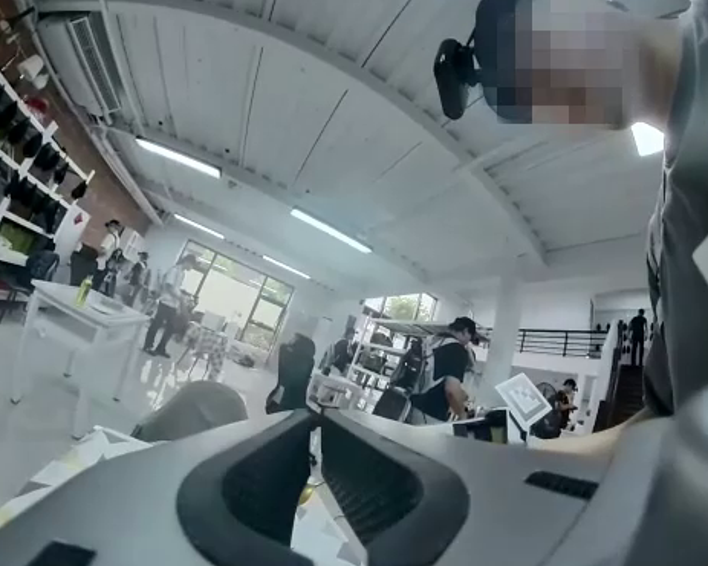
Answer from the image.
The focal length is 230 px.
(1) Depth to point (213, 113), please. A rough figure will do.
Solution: Roughly 1.87 m.
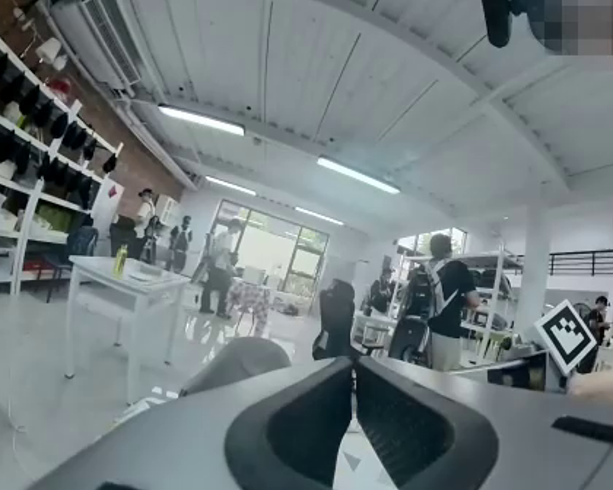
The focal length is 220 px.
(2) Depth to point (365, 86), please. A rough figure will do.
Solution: Roughly 1.75 m.
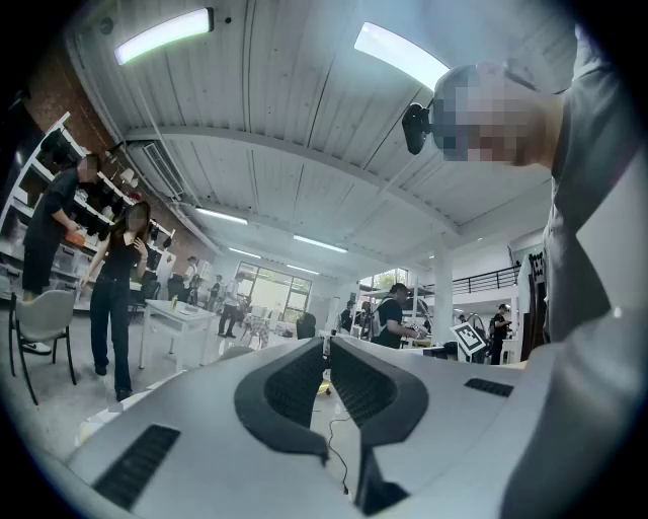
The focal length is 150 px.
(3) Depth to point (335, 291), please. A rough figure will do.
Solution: Roughly 4.50 m.
